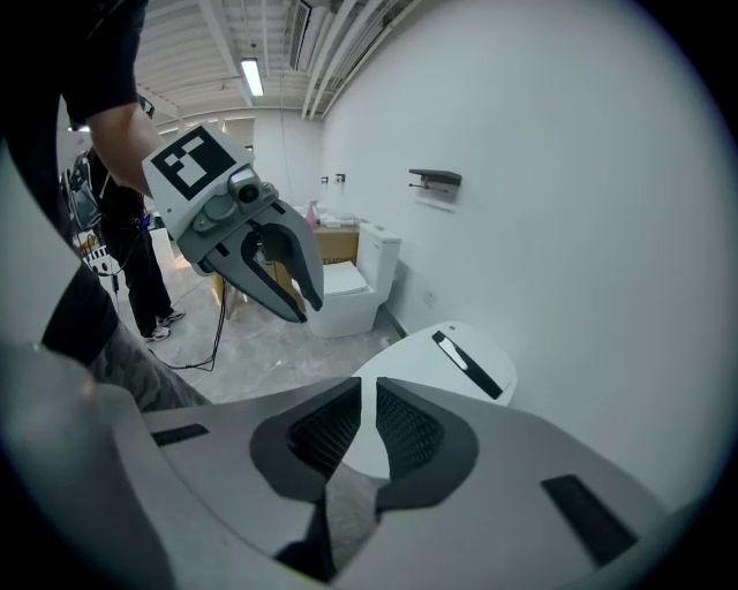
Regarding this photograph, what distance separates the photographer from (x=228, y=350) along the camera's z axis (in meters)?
0.99

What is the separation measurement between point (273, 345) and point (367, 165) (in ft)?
5.90

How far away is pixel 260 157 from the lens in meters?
3.17

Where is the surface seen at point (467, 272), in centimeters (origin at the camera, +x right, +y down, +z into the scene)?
(46.3, -9.4, 73.8)

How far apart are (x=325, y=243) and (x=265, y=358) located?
35.05 inches

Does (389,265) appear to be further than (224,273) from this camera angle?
Yes

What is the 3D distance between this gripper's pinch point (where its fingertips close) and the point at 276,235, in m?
0.16

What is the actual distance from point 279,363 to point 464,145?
1.57 meters

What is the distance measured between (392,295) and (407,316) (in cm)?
23.1

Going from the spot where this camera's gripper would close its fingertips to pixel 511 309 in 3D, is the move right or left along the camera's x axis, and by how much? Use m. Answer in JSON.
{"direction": "right", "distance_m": 0.565}

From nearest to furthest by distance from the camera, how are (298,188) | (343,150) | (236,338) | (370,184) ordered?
(236,338) < (370,184) < (343,150) < (298,188)

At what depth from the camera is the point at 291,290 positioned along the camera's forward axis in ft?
4.23

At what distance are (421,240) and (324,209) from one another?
221.8 centimetres

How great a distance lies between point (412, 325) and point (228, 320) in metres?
1.46

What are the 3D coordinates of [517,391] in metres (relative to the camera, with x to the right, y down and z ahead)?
(0.612, 0.402, 0.525)

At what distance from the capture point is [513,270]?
540mm

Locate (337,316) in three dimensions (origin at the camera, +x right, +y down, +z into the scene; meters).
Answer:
(-0.196, 0.153, 1.121)

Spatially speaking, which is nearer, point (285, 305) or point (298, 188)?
point (285, 305)

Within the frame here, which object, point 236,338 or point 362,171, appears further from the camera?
point 362,171

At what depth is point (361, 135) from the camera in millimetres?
1511

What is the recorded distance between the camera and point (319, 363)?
105.0 cm

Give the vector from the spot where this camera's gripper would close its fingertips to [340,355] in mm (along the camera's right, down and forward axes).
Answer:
(-172, 369, 1021)

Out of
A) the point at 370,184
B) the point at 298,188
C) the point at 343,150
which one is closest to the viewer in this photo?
the point at 370,184

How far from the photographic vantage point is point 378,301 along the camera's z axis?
1.16 metres

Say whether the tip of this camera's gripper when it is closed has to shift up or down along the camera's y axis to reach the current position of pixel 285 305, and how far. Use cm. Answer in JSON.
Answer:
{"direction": "up", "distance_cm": 4.2}

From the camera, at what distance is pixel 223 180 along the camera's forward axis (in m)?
0.10

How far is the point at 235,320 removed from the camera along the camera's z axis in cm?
122.5
